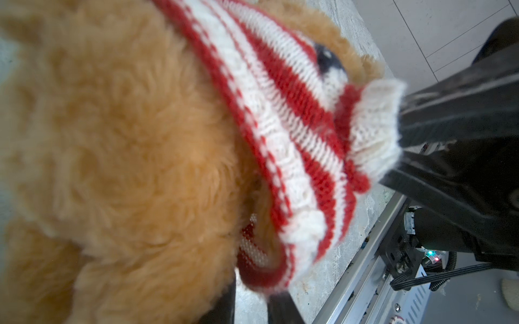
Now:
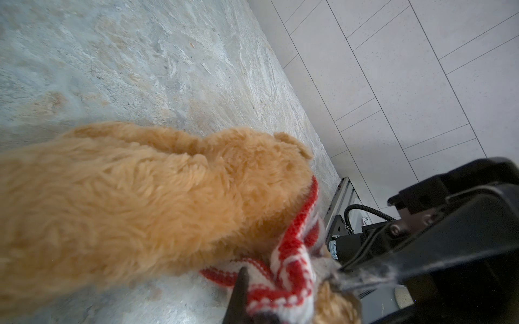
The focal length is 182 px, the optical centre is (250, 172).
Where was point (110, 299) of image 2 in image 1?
hidden
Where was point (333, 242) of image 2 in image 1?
[409, 213]
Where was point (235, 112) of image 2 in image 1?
hidden
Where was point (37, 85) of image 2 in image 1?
hidden
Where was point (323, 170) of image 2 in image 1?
hidden
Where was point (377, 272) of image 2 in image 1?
moved
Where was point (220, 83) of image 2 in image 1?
hidden
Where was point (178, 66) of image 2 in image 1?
hidden
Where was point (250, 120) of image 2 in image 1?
hidden
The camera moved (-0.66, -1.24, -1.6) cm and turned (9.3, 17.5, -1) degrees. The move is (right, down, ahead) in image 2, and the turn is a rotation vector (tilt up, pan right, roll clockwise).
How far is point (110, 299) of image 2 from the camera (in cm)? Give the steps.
Same point in image 1: hidden, so can't triangulate
Estimated depth: about 14.1 cm
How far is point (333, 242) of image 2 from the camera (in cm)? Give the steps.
Same point in image 1: (409, 213)
Lens distortion: small
Without the rotation = (409, 213) rotated by (-9.3, -17.5, 1) degrees = (333, 237)
Disparity in y = 237 - 242 = -5 px, too small to triangulate
Estimated depth: about 36.7 cm
